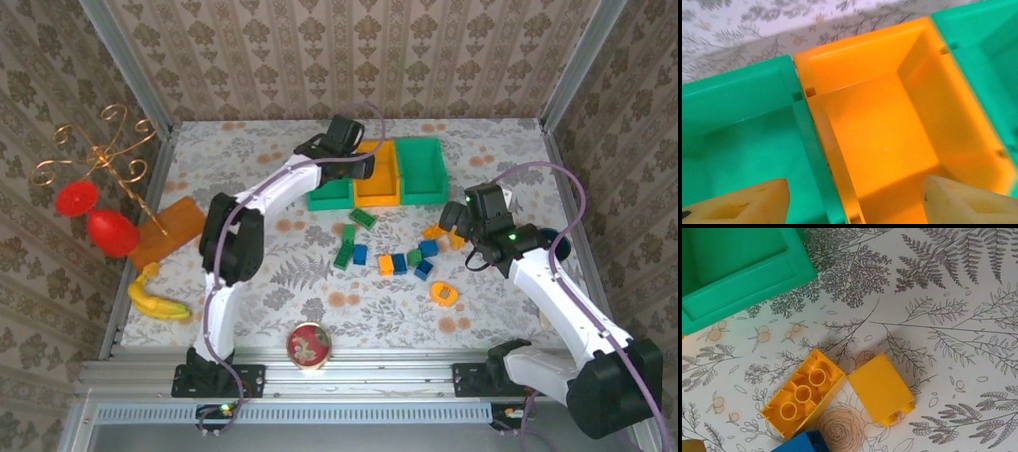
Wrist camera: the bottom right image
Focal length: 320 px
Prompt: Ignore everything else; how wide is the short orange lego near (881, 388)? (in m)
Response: 0.031 metres

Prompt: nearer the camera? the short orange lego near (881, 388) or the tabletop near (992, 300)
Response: The short orange lego

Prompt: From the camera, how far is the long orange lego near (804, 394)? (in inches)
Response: 9.5 inches

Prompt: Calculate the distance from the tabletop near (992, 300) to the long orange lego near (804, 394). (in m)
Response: 0.162 metres

